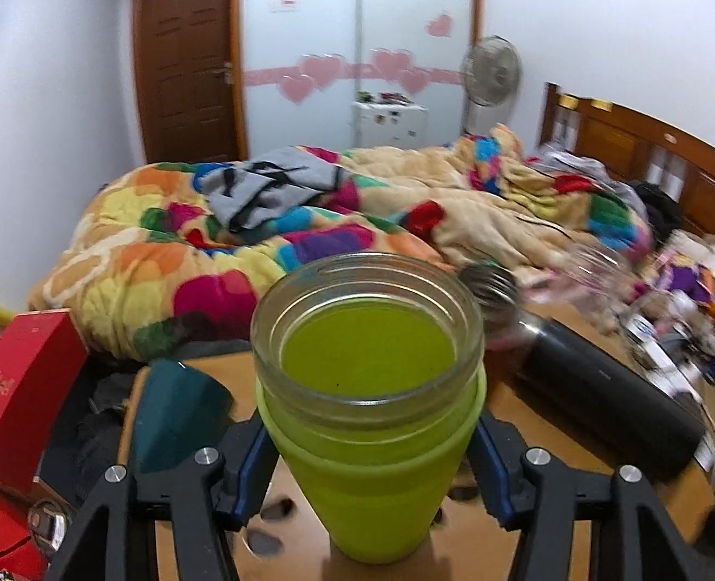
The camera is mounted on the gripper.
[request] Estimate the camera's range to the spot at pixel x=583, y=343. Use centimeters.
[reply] 22.4 cm.
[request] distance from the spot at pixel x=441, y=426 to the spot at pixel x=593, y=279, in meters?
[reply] Just about 0.264 m.
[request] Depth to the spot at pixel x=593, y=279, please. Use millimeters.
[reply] Maybe 245 mm.
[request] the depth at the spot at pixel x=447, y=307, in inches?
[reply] Looks like 3.3 in.
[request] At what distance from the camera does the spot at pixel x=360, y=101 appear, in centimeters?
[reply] Its depth is about 162.3 cm.
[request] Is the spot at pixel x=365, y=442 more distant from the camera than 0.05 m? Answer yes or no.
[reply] yes
